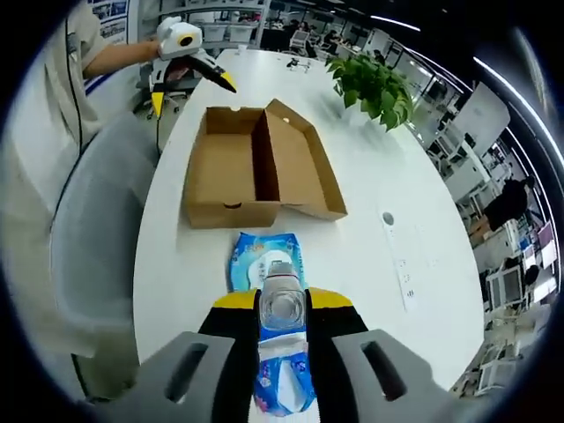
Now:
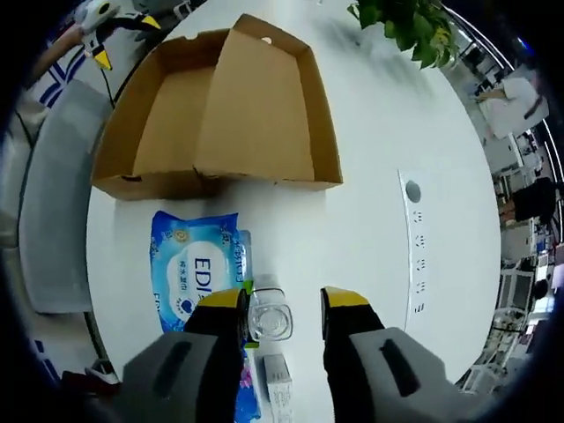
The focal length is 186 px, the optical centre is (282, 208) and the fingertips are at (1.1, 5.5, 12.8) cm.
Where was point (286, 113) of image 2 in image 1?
[307, 172]
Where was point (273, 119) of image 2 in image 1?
[303, 176]
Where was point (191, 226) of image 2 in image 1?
[267, 240]
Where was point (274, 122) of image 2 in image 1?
[304, 178]
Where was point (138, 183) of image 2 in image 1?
[232, 210]
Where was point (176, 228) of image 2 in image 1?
[256, 242]
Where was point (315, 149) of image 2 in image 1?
[326, 191]
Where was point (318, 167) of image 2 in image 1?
[330, 205]
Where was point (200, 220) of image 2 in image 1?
[272, 237]
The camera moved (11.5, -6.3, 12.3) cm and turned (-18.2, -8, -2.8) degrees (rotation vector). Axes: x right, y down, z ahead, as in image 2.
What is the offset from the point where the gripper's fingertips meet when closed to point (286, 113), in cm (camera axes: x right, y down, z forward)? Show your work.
Same point in image 1: (307, 172)
Lens distortion: small
Without the rotation = (307, 172) rotated by (18.2, 8, 2.8) degrees = (343, 104)
Disparity in x = 343 − 286 = 57 px
Pixels from centre = 343 − 282 = 61 px
Depth = (focal length × move right − pixels from centre × move ahead) ÷ disparity = (186 × 11.5 − 61 × 12.3) ÷ 57 = (2139 − 750.3) ÷ 57 = 1388.7 ÷ 57 = 24.4 cm
Right of the camera ≈ 0.6 cm
Down from the camera ≈ -13.8 cm
Offset = (right, down, depth) − fingertips = (0.6, -13.8, 24.4) − (1.1, 5.5, 12.8) = (-0.5, -19.3, 11.6) cm
Between the fingers? no
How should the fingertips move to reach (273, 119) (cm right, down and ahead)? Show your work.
Same point in image 1: (303, 176)
Lens distortion: small
Without the rotation = (303, 176) rotated by (18.2, 8, 2.8) degrees = (338, 109)
Disparity in x = 338 − 273 = 65 px
Pixels from centre = 338 − 282 = 56 px
Depth = (focal length × move right − pixels from centre × move ahead) ÷ disparity = (186 × 11.5 − 56 × 12.3) ÷ 65 = (2139 − 688.8) ÷ 65 = 1450.2 ÷ 65 = 22.3 cm
Right of the camera ≈ -1.2 cm
Down from the camera ≈ -11.6 cm
Offset = (right, down, depth) − fingertips = (-1.2, -11.6, 22.3) − (1.1, 5.5, 12.8) = (-2.3, -17.1, 9.5) cm
Between the fingers? no
